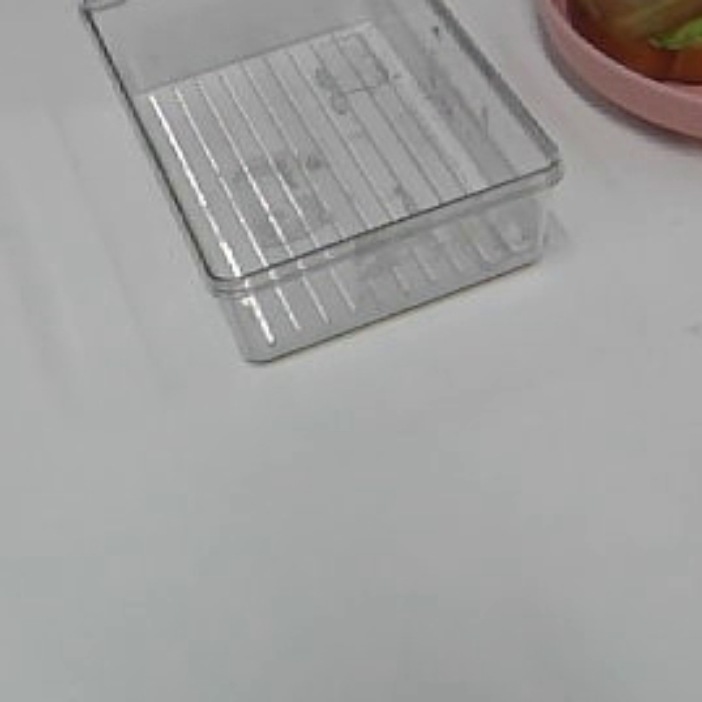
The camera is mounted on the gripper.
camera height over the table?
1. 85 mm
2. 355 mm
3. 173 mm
2.

